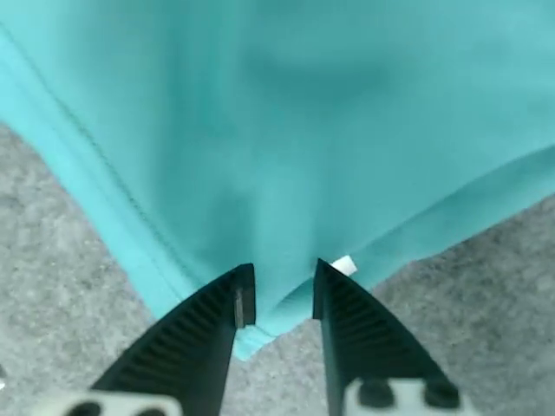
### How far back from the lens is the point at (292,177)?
12.7 cm.

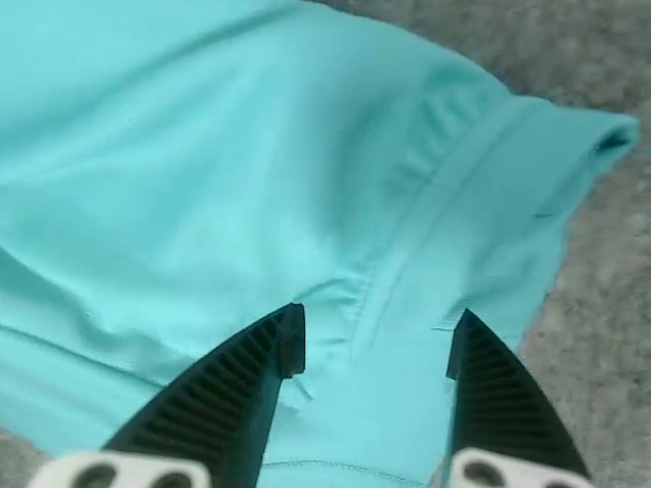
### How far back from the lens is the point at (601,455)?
19.4 cm.

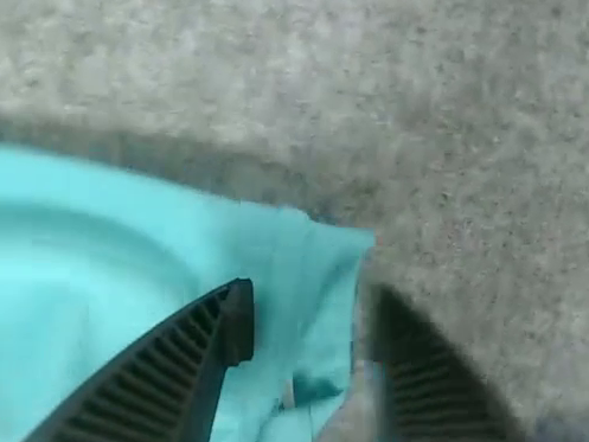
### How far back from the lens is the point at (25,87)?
14.9 cm.

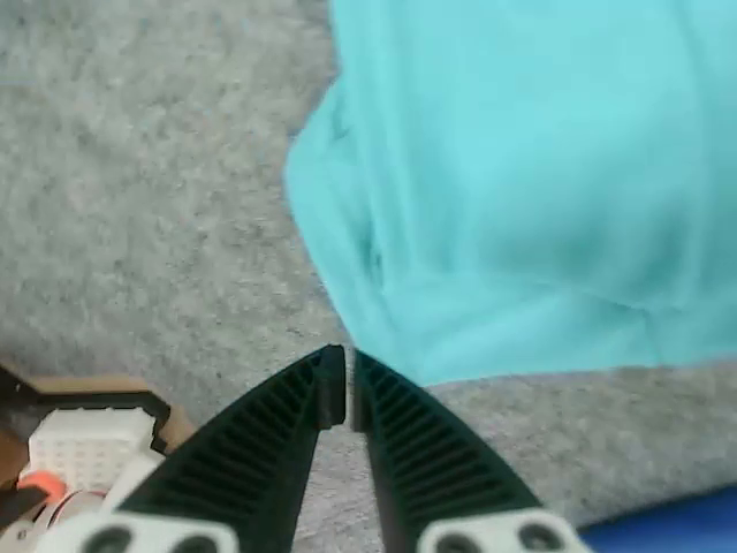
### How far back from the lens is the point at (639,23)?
13.2 cm.

